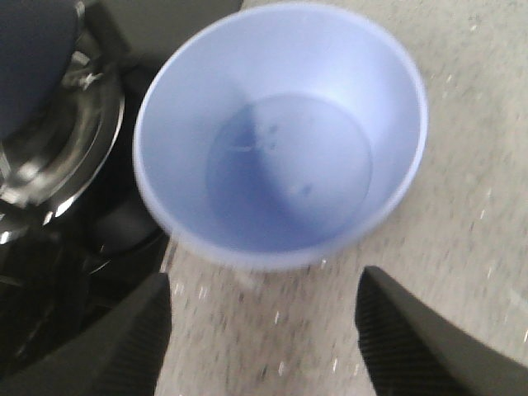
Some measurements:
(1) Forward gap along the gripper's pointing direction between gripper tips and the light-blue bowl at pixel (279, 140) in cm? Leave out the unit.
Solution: 16.3
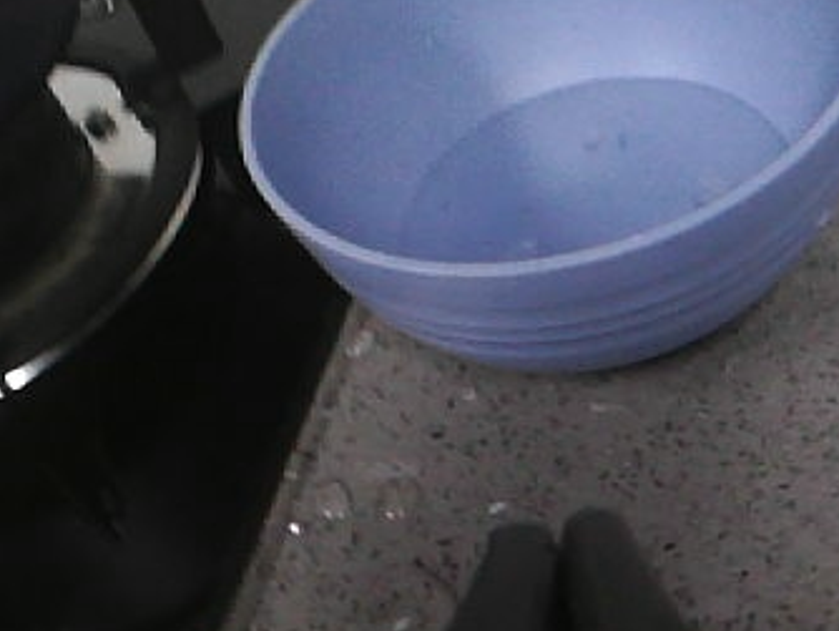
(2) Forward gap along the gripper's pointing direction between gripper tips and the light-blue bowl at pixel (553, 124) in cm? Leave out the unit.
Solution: 24.3
